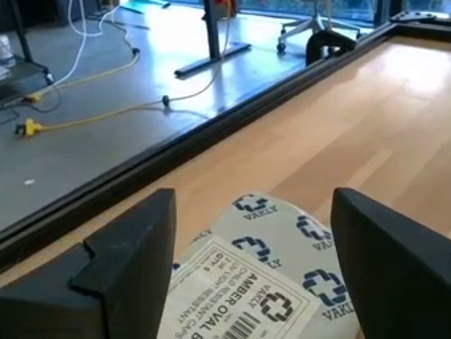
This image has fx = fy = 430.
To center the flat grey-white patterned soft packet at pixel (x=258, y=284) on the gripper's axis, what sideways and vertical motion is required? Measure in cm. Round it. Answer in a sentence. To center the flat grey-white patterned soft packet at pixel (x=258, y=284) on the tool axis, the gripper moves 1 centimeter to the right and 11 centimeters down.
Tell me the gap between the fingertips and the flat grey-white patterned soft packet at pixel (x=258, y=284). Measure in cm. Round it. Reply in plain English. About 16 centimeters from the flat grey-white patterned soft packet at pixel (x=258, y=284).
